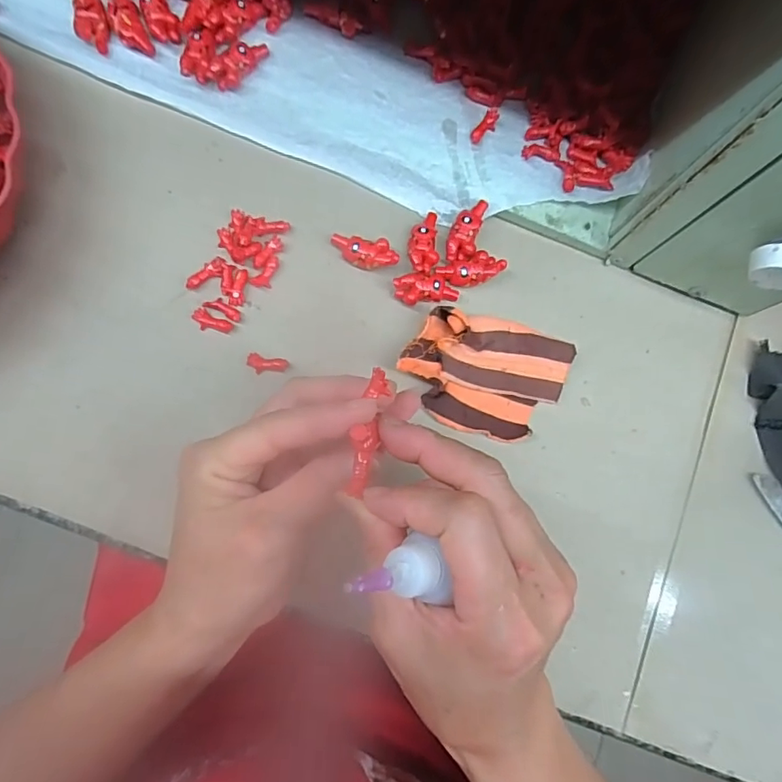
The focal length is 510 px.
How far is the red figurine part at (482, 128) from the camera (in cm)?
32.5
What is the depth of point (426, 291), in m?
0.308
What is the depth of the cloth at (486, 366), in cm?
30.9
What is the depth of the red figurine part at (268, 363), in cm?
30.4
